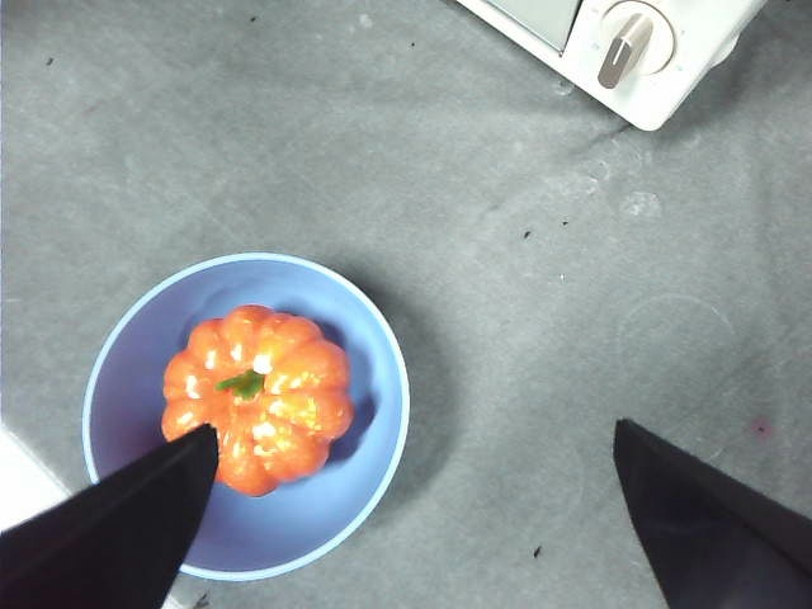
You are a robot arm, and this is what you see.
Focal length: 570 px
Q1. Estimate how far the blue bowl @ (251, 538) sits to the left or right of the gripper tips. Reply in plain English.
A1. Roughly 7.3 centimeters left for the blue bowl.

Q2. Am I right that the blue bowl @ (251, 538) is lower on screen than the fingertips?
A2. Yes.

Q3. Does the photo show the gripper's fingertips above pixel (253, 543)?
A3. Yes.

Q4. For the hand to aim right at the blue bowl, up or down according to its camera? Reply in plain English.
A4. Looks like down.

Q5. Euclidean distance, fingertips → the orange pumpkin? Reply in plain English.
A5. Something like 13.6 centimeters.

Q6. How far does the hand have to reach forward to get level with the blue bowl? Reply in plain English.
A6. 9.3 centimeters more.

